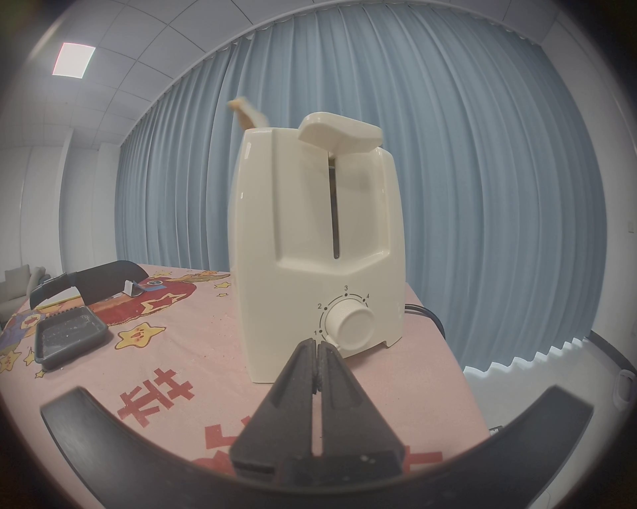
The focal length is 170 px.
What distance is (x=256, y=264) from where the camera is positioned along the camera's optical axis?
0.284ft

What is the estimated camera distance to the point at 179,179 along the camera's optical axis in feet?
3.769

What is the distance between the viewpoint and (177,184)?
1157mm

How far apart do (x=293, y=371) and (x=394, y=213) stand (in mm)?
116

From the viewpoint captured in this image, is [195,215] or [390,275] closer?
[390,275]

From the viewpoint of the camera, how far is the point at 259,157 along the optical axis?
0.278ft

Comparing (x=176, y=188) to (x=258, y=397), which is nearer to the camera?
(x=258, y=397)

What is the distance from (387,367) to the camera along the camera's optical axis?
105mm

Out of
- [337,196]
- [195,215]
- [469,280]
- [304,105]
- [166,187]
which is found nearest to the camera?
[337,196]

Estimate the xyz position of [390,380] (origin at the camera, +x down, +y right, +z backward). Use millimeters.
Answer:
(83, 48, -92)

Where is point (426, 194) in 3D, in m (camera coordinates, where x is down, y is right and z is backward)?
(-0.282, 0.508, -0.702)

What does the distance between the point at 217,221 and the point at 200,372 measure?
1.157 meters

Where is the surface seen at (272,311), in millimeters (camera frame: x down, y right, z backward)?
(31, -25, -90)

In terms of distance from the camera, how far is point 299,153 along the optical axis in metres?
0.093

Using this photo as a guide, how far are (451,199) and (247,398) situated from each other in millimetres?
938

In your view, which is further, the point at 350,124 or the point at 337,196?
the point at 337,196

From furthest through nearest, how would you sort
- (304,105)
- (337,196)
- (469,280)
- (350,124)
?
(304,105) → (469,280) → (337,196) → (350,124)

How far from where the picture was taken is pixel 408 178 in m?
0.707

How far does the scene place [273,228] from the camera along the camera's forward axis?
3.51 inches

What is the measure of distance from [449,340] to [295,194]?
1.095 m

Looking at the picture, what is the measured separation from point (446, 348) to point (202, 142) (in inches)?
64.13

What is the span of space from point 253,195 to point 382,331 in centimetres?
12.7

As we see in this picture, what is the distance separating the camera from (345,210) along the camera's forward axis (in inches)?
4.18
